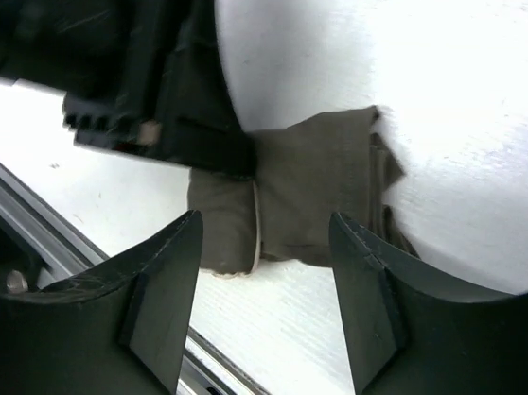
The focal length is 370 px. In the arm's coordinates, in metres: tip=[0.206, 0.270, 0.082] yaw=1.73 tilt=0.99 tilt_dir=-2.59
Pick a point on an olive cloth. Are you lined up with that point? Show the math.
Olive cloth: pixel (323, 165)
Where the gripper would land if lowered straight down: (321, 202)
Offset right in the picture ≈ 0.000 m
Offset up in the picture ≈ 0.020 m
Picture right, in the arm's axes = (cos(yaw), sin(yaw)) = (cos(1.73), sin(1.73)) = (-0.159, 0.987)
Picture up, in the arm's axes = (-sin(yaw), cos(yaw)) = (-0.987, -0.159)
Move = offset right · picture right + offset up · picture up = 0.000 · (-0.159, 0.987) + 0.020 · (-0.987, -0.159) = (-0.020, -0.003) m
Goal = tip + move = (0.206, 0.270) + (-0.020, -0.003) = (0.186, 0.267) m
Length of the move = √((-0.020)² + (-0.003)²) = 0.02022 m
Lined up (within 0.02 m)? 0.02022 ≥ 0.02, so no
